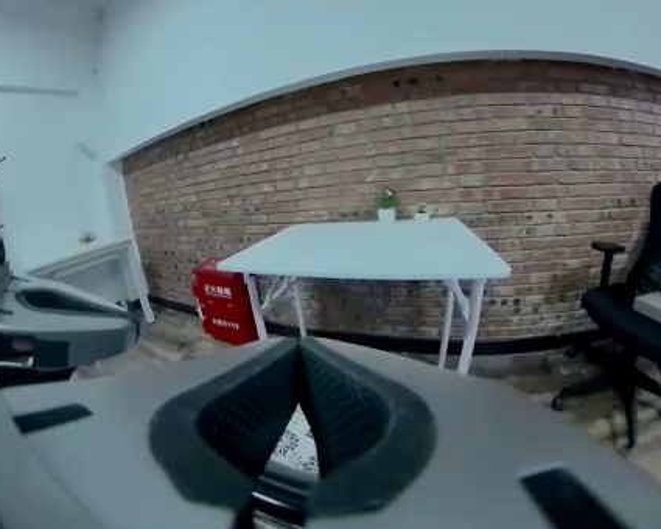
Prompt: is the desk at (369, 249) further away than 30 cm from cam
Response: Yes.

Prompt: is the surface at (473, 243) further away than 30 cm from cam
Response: Yes.

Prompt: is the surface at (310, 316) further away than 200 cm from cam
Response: No.

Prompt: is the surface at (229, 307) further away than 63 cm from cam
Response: Yes.

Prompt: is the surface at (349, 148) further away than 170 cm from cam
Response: No.

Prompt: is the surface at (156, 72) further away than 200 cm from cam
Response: No.

